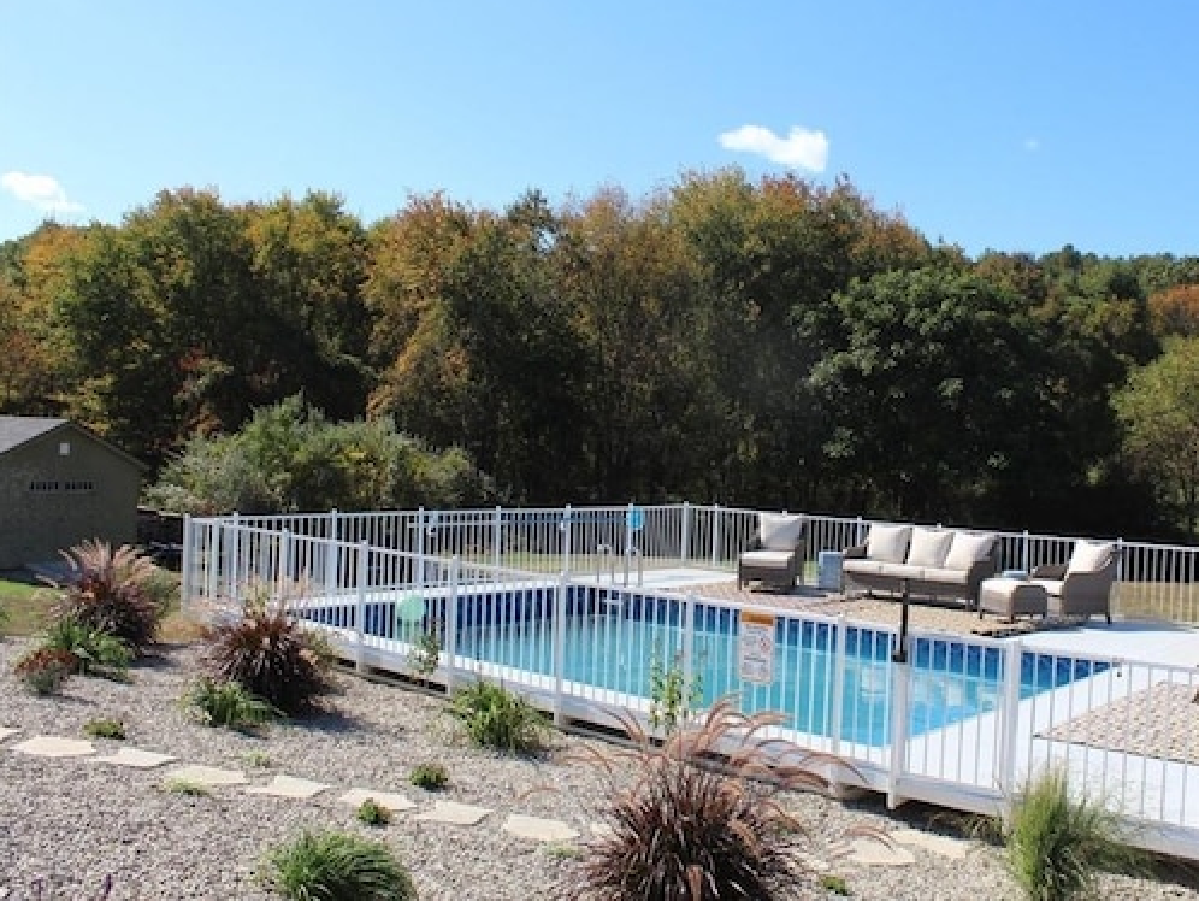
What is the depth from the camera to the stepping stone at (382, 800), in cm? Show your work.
Edges: (340, 796), (417, 805)
Real span across the line of sight ≈ 37.7 cm
Span in pixels = sqrt((417 - 340)^2 + (805 - 796)^2) = 78 px
Focal length ≈ 1140 px
Distance = focal length * real span / span in pixels = 1140 * 37.7 / 78 = 551.0 cm
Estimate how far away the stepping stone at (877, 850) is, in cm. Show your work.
Edges: (849, 848), (915, 860)
Real span across the line of sight ≈ 31.6 cm
Span in pixels = sqrt((915 - 849)^2 + (860 - 848)^2) = 67 px
Distance = focal length * real span / span in pixels = 1140 * 31.6 / 67 = 537.7 cm
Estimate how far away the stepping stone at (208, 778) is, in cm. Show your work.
Edges: (168, 772), (248, 783)
Real span across the line of sight ≈ 40.5 cm
Span in pixels = sqrt((248 - 168)^2 + (783 - 772)^2) = 81 px
Distance = focal length * real span / span in pixels = 1140 * 40.5 / 81 = 570.0 cm
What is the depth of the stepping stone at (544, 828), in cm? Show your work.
Edges: (503, 823), (578, 836)
Real span across the line of sight ≈ 35.2 cm
Span in pixels = sqrt((578 - 503)^2 + (836 - 823)^2) = 76 px
Distance = focal length * real span / span in pixels = 1140 * 35.2 / 76 = 528.0 cm
